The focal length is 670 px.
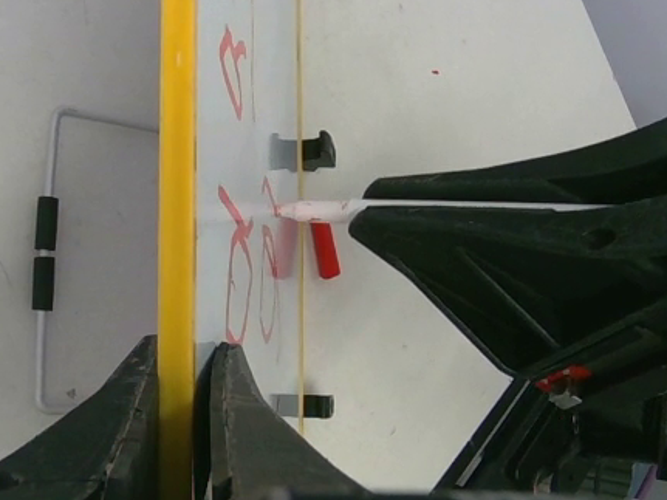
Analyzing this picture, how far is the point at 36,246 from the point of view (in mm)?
308

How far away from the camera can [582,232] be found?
0.209 m

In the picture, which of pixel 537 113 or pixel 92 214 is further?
pixel 537 113

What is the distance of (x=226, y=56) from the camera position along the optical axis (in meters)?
0.155

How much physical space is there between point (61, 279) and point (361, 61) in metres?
0.258

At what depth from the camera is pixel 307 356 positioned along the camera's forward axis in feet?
1.361

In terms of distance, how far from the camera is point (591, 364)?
23.3 cm

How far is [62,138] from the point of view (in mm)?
324

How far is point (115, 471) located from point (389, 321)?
0.396m

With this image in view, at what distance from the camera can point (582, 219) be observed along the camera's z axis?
21.3 cm

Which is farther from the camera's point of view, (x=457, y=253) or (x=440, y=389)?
(x=440, y=389)

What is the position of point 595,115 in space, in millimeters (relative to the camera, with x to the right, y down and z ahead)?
(230, -120, 655)

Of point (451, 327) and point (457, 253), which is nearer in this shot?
point (457, 253)

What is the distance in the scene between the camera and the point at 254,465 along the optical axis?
0.079 meters

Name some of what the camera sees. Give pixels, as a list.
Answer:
- bent wire stand (48,271)

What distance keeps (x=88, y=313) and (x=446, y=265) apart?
184mm

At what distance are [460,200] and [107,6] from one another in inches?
8.88

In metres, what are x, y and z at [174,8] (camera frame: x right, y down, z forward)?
(-0.029, -0.044, 0.121)
